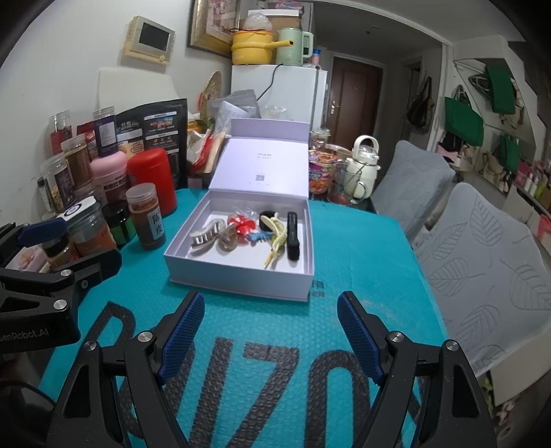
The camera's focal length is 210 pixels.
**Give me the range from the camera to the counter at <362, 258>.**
38.9 cm

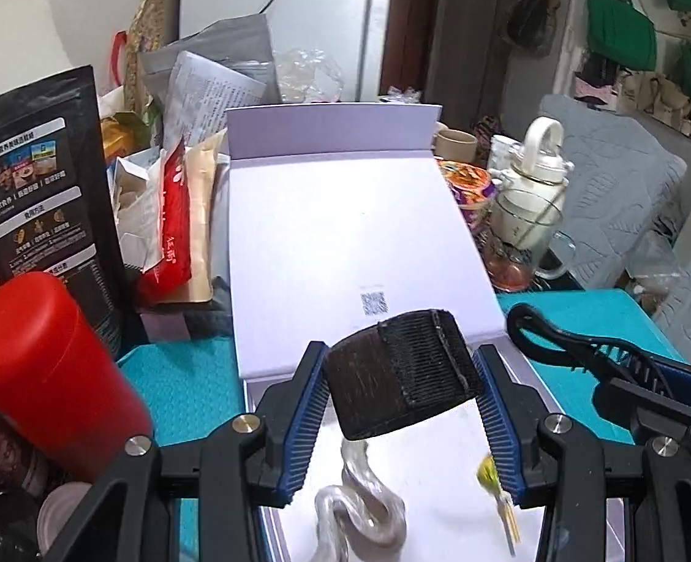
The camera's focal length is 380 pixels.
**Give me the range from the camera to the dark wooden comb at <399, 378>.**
8.9 cm

